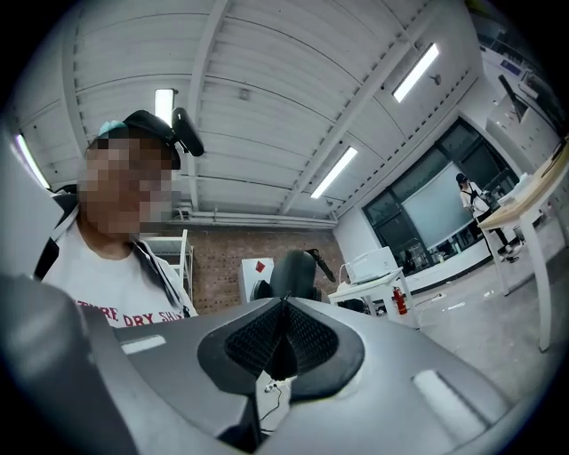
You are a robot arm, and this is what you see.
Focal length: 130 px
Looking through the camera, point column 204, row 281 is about 205.5 cm away.
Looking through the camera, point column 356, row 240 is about 346.6 cm away.
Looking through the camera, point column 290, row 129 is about 167.7 cm away.
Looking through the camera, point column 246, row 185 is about 241.5 cm away.
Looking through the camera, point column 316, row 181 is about 272.7 cm away.
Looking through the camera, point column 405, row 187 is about 246.6 cm away.
